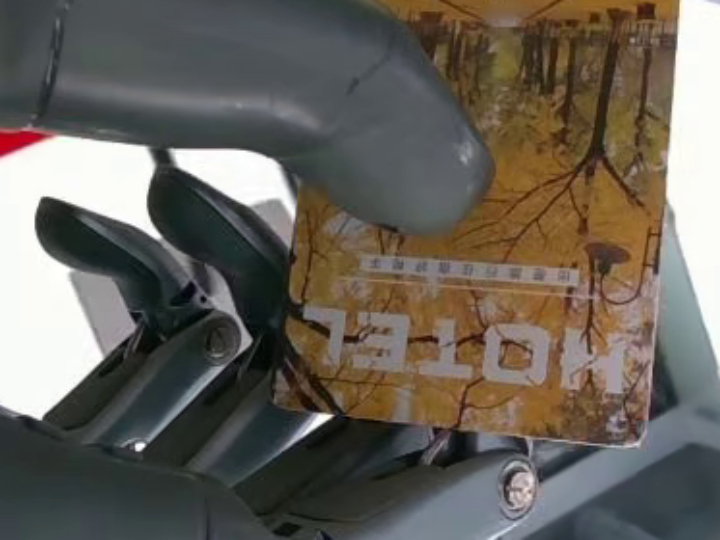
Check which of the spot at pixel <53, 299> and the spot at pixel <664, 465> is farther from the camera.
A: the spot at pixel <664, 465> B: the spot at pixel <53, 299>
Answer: A
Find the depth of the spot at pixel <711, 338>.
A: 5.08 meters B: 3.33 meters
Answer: B
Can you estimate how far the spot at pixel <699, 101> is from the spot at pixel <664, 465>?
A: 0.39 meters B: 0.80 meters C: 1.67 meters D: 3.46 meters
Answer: C
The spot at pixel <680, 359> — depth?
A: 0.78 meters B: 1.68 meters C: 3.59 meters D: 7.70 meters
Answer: C
